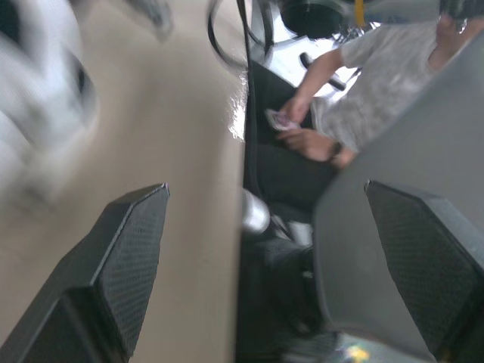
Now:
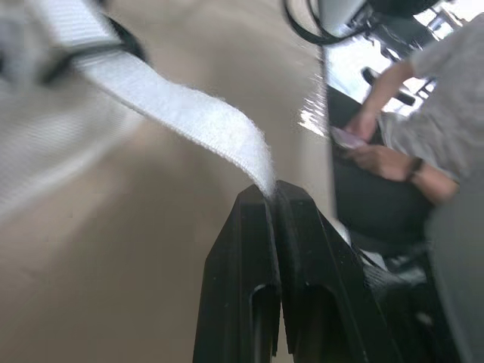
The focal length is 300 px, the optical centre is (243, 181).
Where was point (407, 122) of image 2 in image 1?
[335, 107]
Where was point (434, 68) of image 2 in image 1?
[360, 60]
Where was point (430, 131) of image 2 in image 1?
[353, 117]
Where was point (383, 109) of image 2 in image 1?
[315, 95]
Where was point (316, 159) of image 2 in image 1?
[231, 156]
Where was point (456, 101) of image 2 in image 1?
[374, 92]
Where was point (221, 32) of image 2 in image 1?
[157, 39]
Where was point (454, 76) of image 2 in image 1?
[374, 70]
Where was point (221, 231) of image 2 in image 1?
on the gripper
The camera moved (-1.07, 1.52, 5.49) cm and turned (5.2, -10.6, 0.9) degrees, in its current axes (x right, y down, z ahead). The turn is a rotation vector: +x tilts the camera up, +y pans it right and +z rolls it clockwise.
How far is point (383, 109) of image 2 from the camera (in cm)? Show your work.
Match in image 1: (315, 95)
Lens distortion: small
With the camera's turn undone = (315, 95) rotated by (-5.2, 10.6, -0.9) degrees = (374, 118)
Disparity in x = 374 - 383 = -9 px, too small to triangulate
Depth ~ 102.1 cm
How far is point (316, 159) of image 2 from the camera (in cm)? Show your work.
Match in image 1: (231, 156)
Lens distortion: small
With the camera's turn undone = (231, 156) rotated by (-5.2, 10.6, -0.9) degrees = (287, 183)
Disparity in x = 287 - 316 = -29 px
Pixels from centre = 287 - 243 = 44 px
Depth = (focal length * move right - pixels from centre * move ahead) / disparity = (300 * (-1.07) - 44 * 5.49) / (-29) = (-321 - 241.56) / (-29) = -562.56 / (-29) = 19.4 cm
